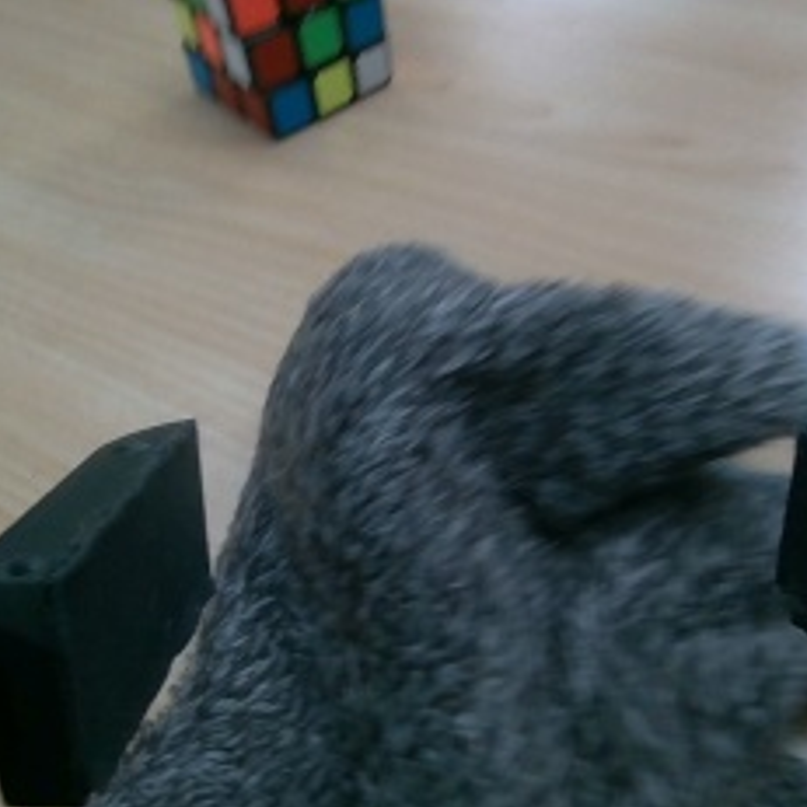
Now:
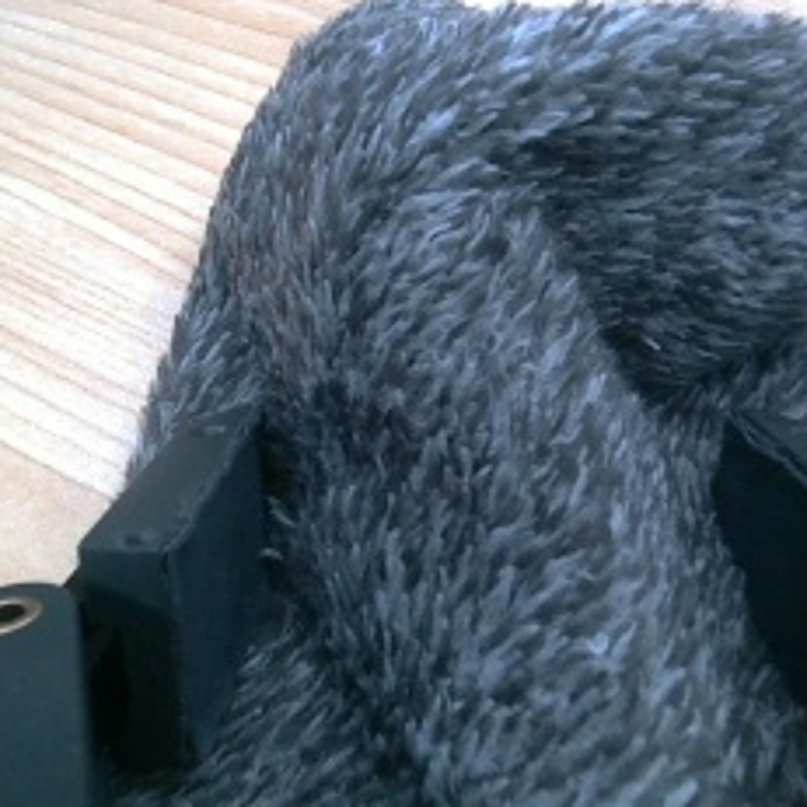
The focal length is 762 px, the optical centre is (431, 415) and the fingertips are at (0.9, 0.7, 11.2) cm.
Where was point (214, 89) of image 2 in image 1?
[258, 301]
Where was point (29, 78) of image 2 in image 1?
[125, 297]
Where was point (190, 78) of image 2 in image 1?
[240, 293]
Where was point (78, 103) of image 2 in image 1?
[162, 316]
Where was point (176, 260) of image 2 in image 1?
[236, 441]
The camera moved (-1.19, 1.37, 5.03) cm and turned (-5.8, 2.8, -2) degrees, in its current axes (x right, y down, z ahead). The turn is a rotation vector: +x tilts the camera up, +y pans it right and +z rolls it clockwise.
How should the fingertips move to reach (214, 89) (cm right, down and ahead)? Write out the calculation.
In image 1: (258, 301)
Lens distortion: small
Without the rotation = (258, 301) rotated by (5.8, -2.8, 2) degrees = (220, 212)
Disparity in y = 212 - 89 = 123 px
Pixels from centre = 212 - 415 = -203 px
Depth = (focal length × move down - pixels from centre × move ahead) / disparity = (762 × 1.37 - (-203) × 5.03) / 123 = (1043.94 - (-1021.09)) / 123 = 2065.03 / 123 = 16.8 cm
Right of the camera = (x - centre x) × depth / focal length = (214 - 431) × 16.8 / 762 = -4.8 cm
Down from the camera = (y - centre y) × depth / focal length = (89 - 415) × 16.8 / 762 = -7.2 cm
From the fingertips = (right, down, depth) - fingertips = (-4.8, -7.2, 16.8) - (0.9, 0.7, 11.2) = (-5.7, -7.9, 5.6) cm
Between the fingers? no
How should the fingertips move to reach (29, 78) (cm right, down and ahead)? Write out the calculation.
In image 1: (125, 297)
Lens distortion: small
Without the rotation = (125, 297) rotated by (5.8, -2.8, 2) degrees = (79, 201)
Disparity in y = 201 - 78 = 123 px
Pixels from centre = 201 - 415 = -214 px
Depth = (focal length × move down - pixels from centre × move ahead) / disparity = (762 × 1.37 - (-214) × 5.03) / 123 = (1043.94 - (-1076.42)) / 123 = 2120.36 / 123 = 17.2 cm
Right of the camera ≈ -9.2 cm
Down from the camera ≈ -7.7 cm
From the fingertips = (right, down, depth) - fingertips = (-9.2, -7.7, 17.2) - (0.9, 0.7, 11.2) = (-10.1, -8.4, 6.0) cm
Between the fingers? no
